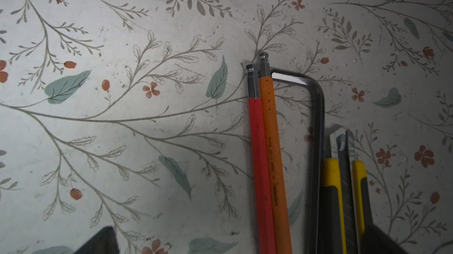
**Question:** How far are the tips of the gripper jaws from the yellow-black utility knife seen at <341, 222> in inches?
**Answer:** Right now, the yellow-black utility knife seen at <341, 222> is 4.0 in from the gripper tips.

